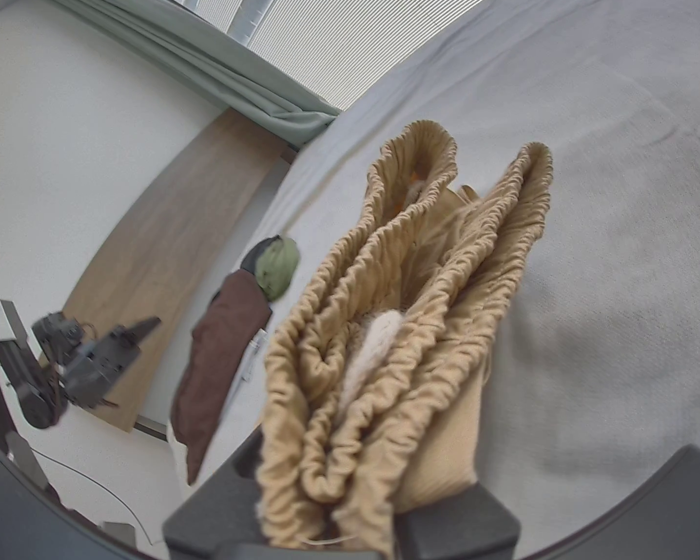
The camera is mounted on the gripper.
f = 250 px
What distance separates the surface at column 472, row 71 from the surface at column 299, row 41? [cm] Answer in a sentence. The distance of the surface at column 472, row 71 from the surface at column 299, row 41 is about 97.4 cm.
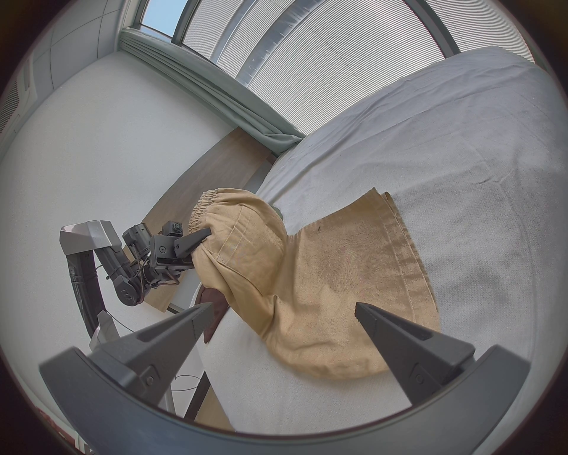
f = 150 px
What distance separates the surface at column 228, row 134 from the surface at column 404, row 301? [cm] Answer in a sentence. The distance of the surface at column 228, row 134 from the surface at column 404, row 301 is about 144.8 cm.
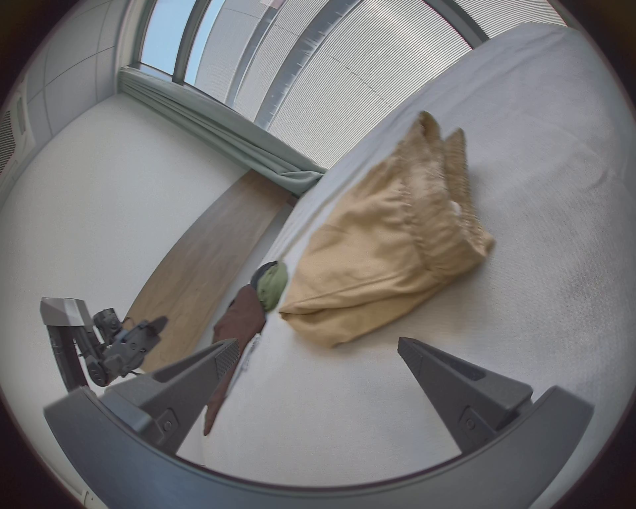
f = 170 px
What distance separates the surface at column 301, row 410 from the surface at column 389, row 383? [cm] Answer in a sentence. The distance of the surface at column 301, row 410 from the surface at column 389, row 383 is about 10.3 cm.
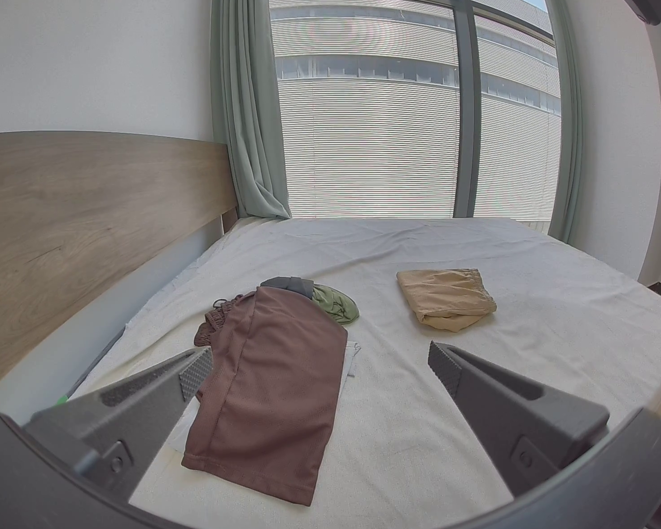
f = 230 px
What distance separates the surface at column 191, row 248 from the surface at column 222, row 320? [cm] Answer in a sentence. The distance of the surface at column 191, row 248 from the surface at column 222, row 320 is about 55.3 cm.
